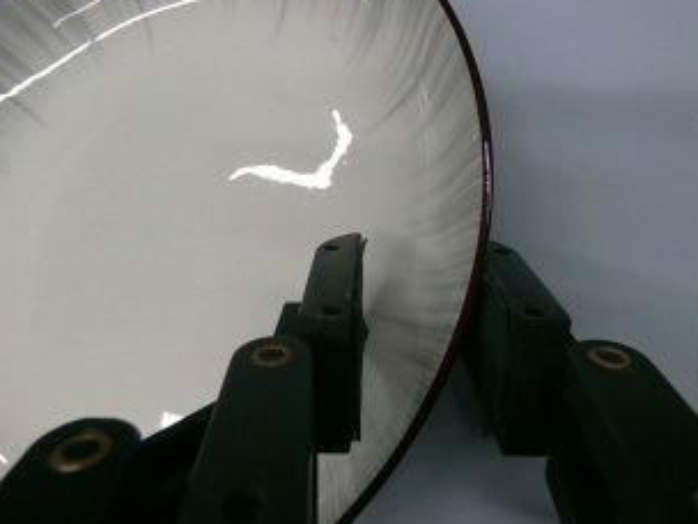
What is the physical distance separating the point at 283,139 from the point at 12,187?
12.0 cm

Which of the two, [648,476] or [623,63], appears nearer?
[648,476]

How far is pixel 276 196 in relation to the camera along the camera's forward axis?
18.3 cm

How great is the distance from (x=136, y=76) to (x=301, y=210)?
99mm

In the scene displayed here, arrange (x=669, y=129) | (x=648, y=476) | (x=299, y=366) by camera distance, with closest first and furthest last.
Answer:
1. (x=648, y=476)
2. (x=299, y=366)
3. (x=669, y=129)

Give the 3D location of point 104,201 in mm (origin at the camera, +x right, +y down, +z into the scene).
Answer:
(-99, -25, 205)

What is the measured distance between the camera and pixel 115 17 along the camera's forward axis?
8.37 inches

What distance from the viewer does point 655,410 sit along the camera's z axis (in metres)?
0.059

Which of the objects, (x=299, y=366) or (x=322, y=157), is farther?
(x=322, y=157)

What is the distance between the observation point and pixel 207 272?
18.0 cm

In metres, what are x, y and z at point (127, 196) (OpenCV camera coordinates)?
(-0.089, -0.026, 0.204)

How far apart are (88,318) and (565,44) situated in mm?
194

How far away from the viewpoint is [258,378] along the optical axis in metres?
0.071

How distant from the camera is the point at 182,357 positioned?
0.169 meters

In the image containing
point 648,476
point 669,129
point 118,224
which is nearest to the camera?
point 648,476

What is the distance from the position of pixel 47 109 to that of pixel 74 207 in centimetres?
4.8

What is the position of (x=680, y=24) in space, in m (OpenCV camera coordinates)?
(0.105, -0.075, 0.153)

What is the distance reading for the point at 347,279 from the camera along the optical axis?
93 millimetres

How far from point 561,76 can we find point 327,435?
0.457ft

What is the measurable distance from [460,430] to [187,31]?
18.5cm

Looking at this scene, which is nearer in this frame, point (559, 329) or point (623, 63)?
point (559, 329)

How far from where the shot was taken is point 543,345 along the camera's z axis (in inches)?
2.93

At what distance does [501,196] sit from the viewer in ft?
0.510
